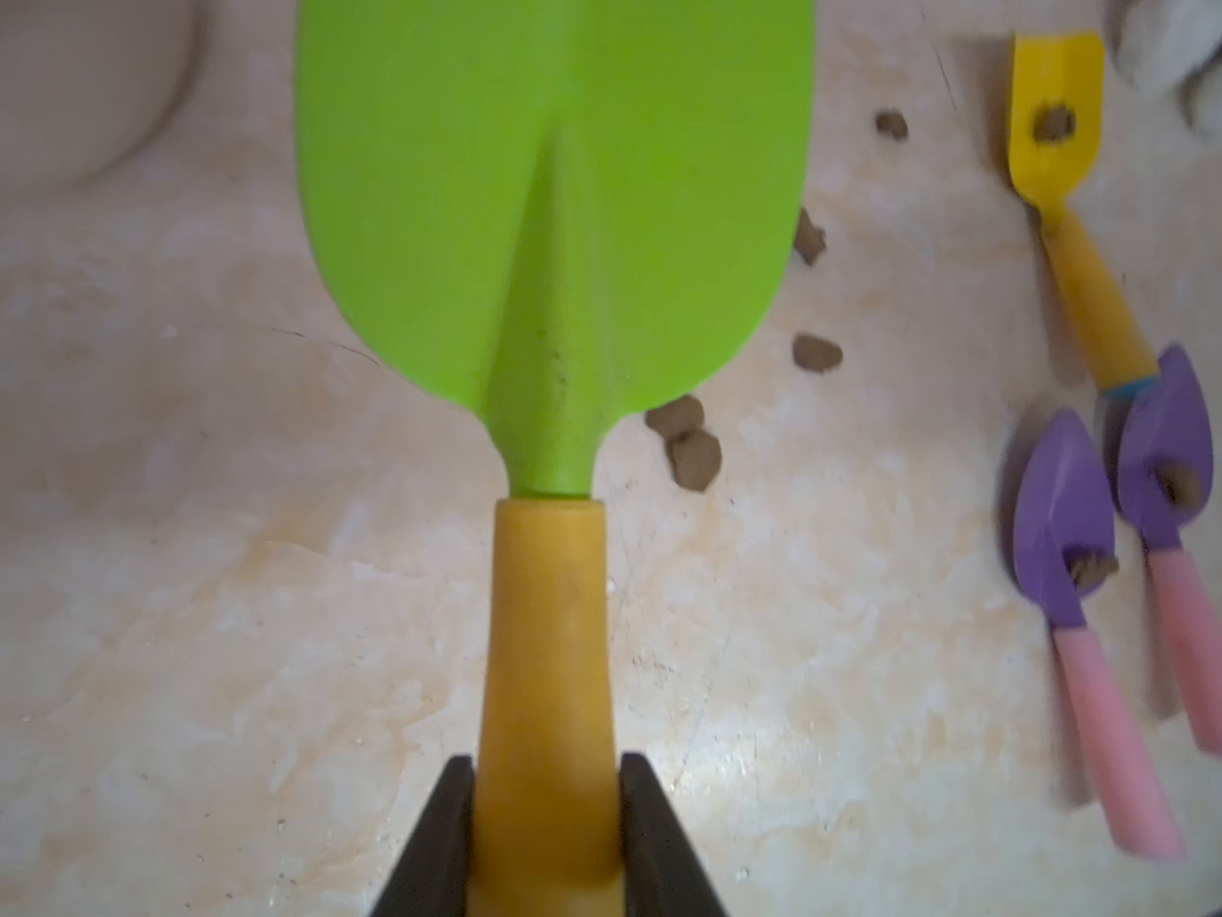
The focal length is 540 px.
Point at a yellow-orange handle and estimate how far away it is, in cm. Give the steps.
Pixel: (547, 894)
Opposite edges: (481, 732), (613, 732)
Apparent size = 613 - 481 = 132 px
Physical size: about 1.9 cm
Distance = focal length * physical size / apparent size = 540 * 1.9 / 132 = 7.8 cm
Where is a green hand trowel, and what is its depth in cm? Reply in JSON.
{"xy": [553, 159], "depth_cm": 7.3}
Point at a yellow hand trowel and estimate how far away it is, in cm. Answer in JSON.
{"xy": [1058, 65], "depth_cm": 32.3}
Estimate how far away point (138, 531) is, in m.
0.226
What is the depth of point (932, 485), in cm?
30.0
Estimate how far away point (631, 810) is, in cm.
7.9
